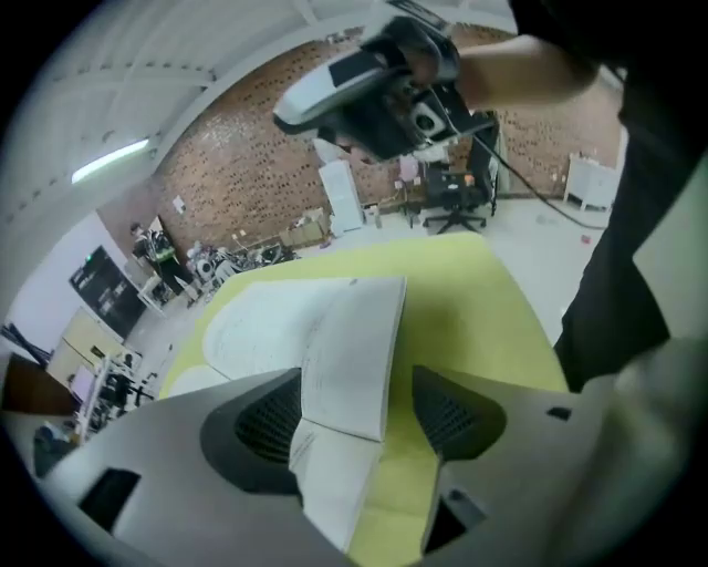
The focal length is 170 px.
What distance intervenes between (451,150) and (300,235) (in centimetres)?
225.5

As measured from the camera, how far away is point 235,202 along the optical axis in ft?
7.285

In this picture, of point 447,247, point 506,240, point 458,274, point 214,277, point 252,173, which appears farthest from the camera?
point 214,277

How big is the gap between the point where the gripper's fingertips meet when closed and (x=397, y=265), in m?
0.174

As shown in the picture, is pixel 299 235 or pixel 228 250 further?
pixel 228 250

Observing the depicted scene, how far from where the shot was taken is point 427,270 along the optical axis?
0.228m

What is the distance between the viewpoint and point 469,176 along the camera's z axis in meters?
1.178

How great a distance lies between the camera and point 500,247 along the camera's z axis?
1.275 metres

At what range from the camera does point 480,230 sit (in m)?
1.484

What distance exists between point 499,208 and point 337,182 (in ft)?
6.756

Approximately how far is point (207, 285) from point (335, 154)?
2.990 meters

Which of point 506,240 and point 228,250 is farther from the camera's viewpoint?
point 228,250

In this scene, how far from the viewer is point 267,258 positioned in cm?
201.7

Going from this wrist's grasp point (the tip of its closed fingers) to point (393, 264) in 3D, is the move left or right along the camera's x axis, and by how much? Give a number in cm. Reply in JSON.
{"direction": "right", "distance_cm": 4.7}

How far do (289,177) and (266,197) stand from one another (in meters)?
0.515

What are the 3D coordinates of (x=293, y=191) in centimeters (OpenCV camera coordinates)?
(-91.8, -132.9, 212.7)

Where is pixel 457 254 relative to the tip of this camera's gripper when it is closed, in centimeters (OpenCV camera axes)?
(14.3, -9.9, 12.3)

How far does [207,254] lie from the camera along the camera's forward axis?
2.667m

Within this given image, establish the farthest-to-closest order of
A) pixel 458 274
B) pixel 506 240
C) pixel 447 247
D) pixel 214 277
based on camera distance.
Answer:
pixel 214 277 > pixel 506 240 > pixel 447 247 > pixel 458 274

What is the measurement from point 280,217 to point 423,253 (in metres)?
2.743

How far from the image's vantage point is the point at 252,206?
90.16 inches

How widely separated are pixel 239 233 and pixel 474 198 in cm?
351.1

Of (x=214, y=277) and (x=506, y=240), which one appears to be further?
(x=214, y=277)

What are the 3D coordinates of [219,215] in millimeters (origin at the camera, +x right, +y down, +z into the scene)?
(-2484, -1235, 2381)

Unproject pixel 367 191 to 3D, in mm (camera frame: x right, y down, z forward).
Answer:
(130, -1256, 2087)

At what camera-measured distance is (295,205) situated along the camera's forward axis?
2.282m
